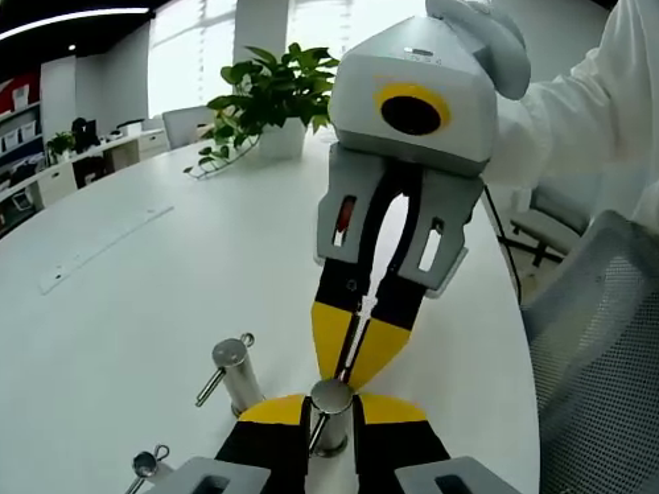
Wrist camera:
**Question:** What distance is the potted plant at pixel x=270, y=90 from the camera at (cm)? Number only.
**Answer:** 66.8

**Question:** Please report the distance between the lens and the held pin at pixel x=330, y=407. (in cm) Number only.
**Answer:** 10.9

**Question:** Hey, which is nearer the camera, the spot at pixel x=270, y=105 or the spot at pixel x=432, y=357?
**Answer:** spot at pixel x=432, y=357

